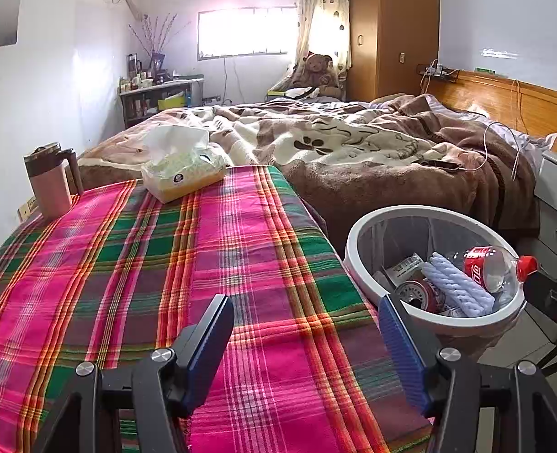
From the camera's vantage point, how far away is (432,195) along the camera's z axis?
0.656m

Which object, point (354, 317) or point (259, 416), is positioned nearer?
point (259, 416)

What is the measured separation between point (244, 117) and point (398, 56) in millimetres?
1402

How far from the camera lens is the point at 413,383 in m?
0.066

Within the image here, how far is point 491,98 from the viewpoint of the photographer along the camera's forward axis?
3.765 feet

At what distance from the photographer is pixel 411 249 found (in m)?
0.417

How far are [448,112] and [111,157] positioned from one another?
1684mm

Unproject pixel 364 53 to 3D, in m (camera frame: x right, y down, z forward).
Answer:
(0.685, -1.467, 1.966)

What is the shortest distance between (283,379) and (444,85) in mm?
2127

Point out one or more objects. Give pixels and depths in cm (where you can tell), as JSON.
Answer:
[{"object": "plaid cloth", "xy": [151, 270], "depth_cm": 29.8}, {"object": "tissue pack", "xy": [183, 170], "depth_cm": 43.6}, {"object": "bed", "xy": [357, 151], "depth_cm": 86.3}, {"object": "pink mug", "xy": [48, 183]}]

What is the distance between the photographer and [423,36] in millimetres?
1625

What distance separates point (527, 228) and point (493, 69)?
3.952 feet

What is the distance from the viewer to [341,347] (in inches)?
8.11

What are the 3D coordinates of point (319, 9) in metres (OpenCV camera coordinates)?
(0.328, -2.072, 2.077)

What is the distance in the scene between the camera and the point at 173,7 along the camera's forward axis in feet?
6.598

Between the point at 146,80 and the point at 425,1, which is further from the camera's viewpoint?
the point at 146,80

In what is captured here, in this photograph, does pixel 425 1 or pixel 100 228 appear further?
pixel 425 1

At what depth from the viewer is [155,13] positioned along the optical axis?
201.0 cm
